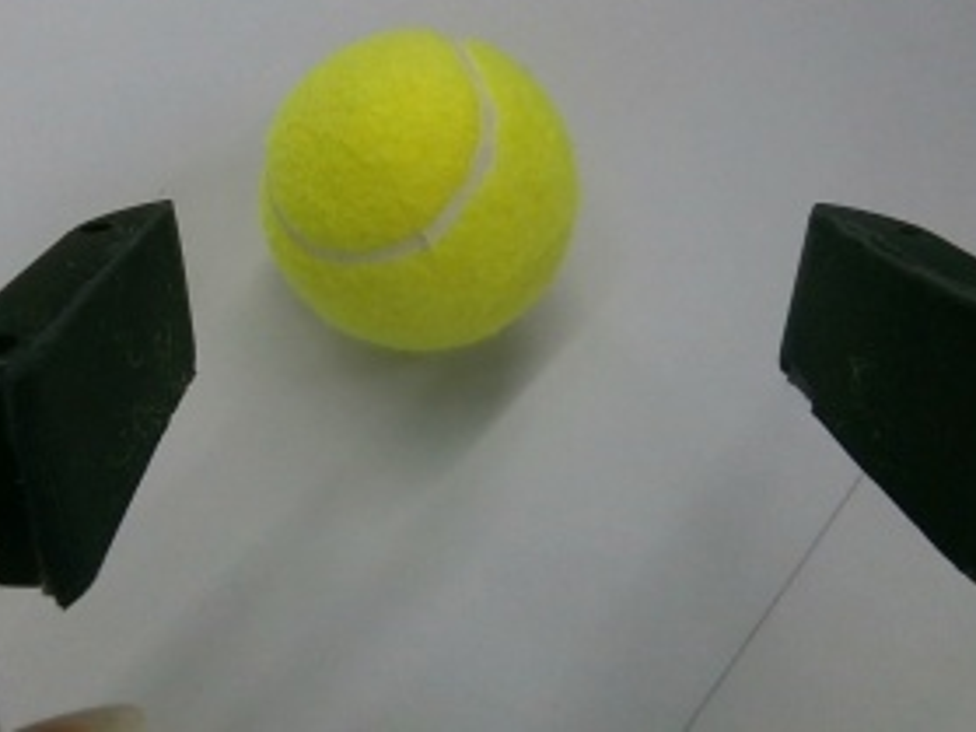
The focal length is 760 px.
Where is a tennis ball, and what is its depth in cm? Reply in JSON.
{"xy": [418, 183], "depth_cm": 13.1}
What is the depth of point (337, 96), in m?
0.14
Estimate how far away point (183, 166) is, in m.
0.20
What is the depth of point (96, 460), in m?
0.08
